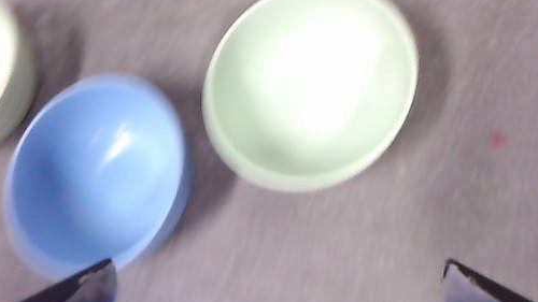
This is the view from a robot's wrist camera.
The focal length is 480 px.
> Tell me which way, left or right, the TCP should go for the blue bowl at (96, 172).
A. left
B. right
A. left
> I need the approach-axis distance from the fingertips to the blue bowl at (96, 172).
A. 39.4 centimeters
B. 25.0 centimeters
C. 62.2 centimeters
B. 25.0 centimeters
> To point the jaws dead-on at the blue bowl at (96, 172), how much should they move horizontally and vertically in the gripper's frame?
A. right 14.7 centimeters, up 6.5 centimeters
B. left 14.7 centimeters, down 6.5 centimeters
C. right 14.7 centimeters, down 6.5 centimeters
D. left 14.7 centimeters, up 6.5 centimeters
B. left 14.7 centimeters, down 6.5 centimeters
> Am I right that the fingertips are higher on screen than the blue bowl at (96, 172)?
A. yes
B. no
B. no
